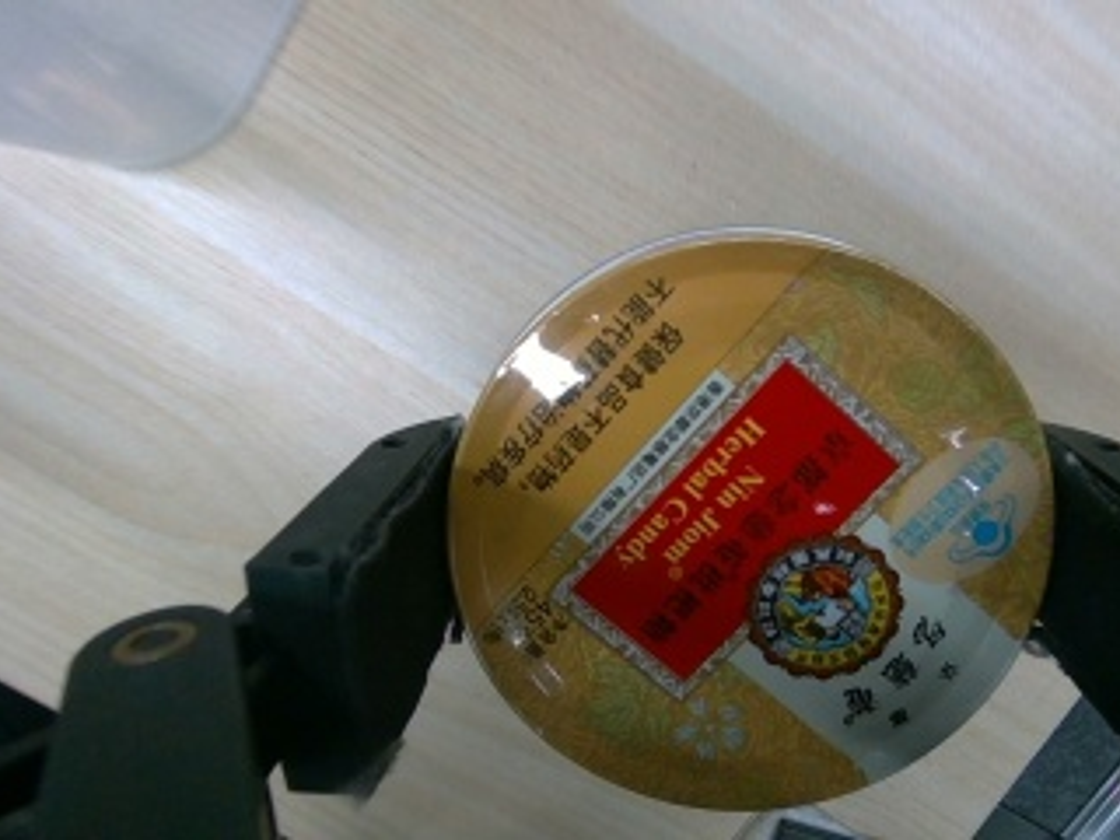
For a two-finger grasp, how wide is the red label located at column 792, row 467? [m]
0.013 m

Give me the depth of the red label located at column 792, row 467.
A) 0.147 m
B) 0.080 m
B) 0.080 m

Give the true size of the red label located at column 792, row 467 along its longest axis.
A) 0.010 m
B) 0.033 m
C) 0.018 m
B) 0.033 m

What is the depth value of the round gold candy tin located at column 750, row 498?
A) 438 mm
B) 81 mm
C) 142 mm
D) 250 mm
B) 81 mm

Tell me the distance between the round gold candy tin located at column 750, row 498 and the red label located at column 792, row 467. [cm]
0.6 cm

